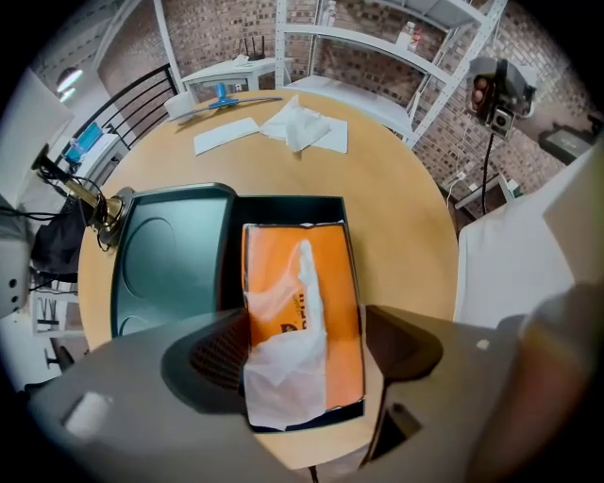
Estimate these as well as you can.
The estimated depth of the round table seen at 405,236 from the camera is 24.9 cm.
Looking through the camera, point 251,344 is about 9.7 cm away.
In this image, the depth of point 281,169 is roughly 26.1 cm.
